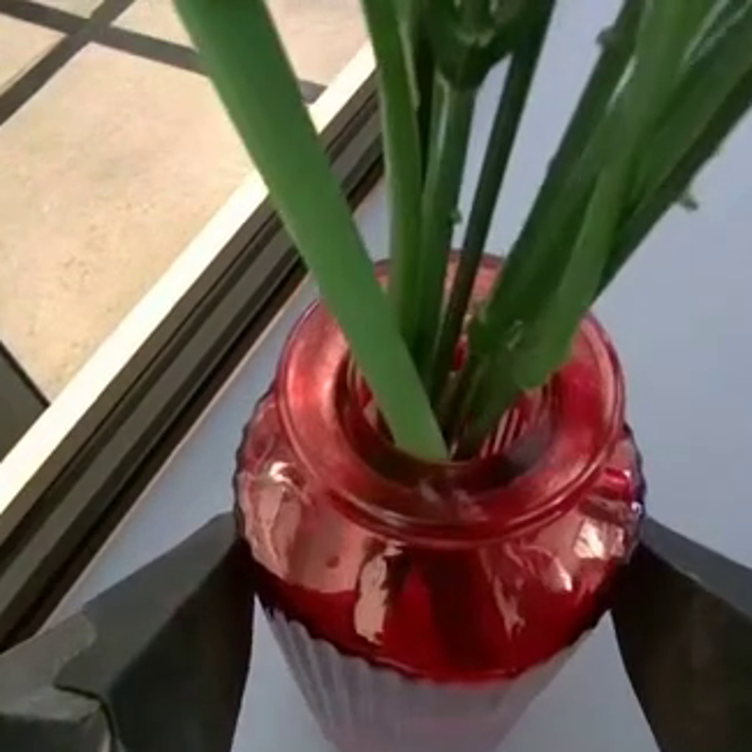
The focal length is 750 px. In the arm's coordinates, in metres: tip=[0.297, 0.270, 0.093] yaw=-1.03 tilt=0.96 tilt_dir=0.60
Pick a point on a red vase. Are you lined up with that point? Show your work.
Red vase: at (436, 565)
Spot straight below the gripper: (433, 554)
Gap right in the picture ≈ -0.001 m
Gap up in the picture ≈ -0.013 m
Picture right, in the arm's axes = (cos(yaw), sin(yaw)) = (cos(-1.03), sin(-1.03)) = (0.515, -0.857)
Picture up, in the arm's axes = (-sin(yaw), cos(yaw)) = (0.857, 0.515)
Move = gap right · picture right + gap up · picture up = -0.001 · (0.515, -0.857) + (-0.013) · (0.857, 0.515) = (-0.012, -0.006) m
New position = tip + move = (0.297, 0.270) + (-0.012, -0.006) = (0.285, 0.264) m
Distance to move = √((-0.012)² + (-0.006)²) = 0.013 m
Lined up (within 0.02 m)? 0.013 < 0.02, so yes
